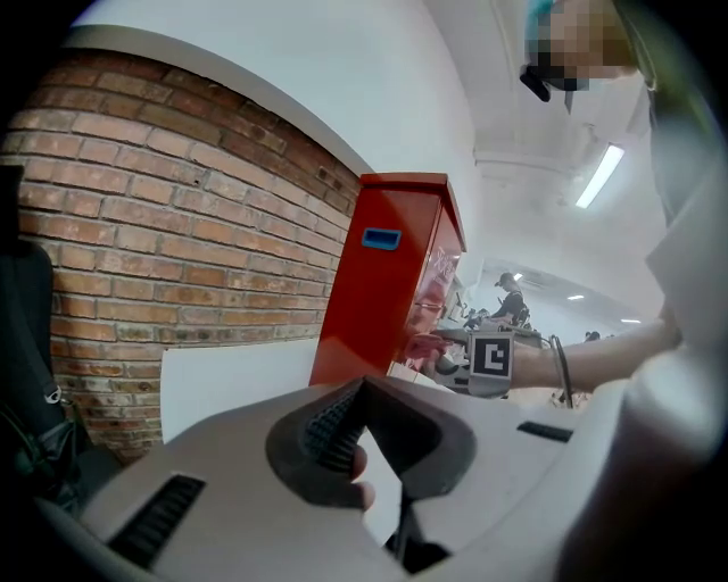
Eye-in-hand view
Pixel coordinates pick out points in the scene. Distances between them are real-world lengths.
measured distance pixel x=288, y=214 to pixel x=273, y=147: 8.1 inches
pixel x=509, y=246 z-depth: 99.9 inches
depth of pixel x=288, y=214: 19.0 inches
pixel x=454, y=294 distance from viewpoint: 116.8 inches
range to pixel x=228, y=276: 15.9 inches
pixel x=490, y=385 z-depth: 6.4 inches
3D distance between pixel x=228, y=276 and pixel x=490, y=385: 23.5 inches
